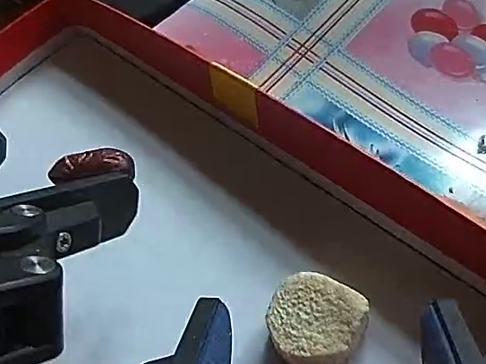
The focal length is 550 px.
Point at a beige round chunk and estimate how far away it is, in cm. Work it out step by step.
Position in the image: (315, 317)
Endpoints: (270, 302), (360, 343)
Size in the image = sqrt((360 - 270)^2 + (343 - 302)^2) = 99 px
Physical size: about 2.7 cm
Depth = focal length * physical size / size in the image = 550 * 2.7 / 99 = 15.0 cm
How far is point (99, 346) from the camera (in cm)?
15.9
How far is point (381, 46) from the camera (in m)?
0.232
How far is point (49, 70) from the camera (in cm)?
25.2
